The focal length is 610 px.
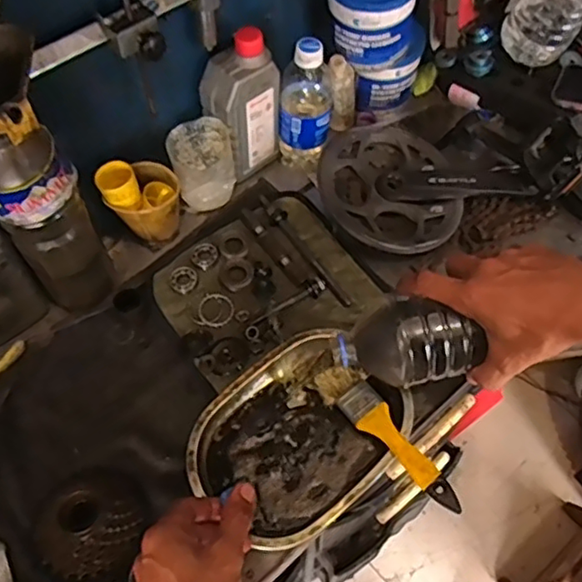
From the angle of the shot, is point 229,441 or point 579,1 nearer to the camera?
point 229,441

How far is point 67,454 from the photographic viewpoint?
598 millimetres

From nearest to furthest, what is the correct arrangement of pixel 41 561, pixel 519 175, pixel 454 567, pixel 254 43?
pixel 41 561 → pixel 254 43 → pixel 519 175 → pixel 454 567

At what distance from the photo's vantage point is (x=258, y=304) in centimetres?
67.9

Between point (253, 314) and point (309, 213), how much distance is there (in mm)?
156

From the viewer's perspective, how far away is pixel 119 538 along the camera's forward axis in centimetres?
54.0

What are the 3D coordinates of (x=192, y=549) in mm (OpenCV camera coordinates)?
(-70, 182, 431)

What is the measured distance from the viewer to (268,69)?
664 mm

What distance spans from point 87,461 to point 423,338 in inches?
13.60

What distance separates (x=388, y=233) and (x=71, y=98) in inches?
14.33

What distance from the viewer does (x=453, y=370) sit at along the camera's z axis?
0.53 meters

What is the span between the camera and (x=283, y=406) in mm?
607

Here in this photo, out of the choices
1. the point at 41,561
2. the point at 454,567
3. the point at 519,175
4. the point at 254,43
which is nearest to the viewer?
the point at 41,561

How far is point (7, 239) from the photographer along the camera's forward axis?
22.07 inches

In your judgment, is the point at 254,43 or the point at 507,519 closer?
the point at 254,43

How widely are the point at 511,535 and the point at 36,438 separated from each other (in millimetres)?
1097

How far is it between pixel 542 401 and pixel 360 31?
110.1cm

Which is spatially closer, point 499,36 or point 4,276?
point 4,276

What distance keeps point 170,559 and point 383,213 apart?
0.45 meters

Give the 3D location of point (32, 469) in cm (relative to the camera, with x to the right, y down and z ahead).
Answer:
(-24.9, 17.1, 58.7)

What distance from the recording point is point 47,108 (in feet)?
1.90

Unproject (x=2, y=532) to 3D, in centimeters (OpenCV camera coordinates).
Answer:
(-26.2, 22.0, 55.5)

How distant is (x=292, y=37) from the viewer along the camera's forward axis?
2.393ft
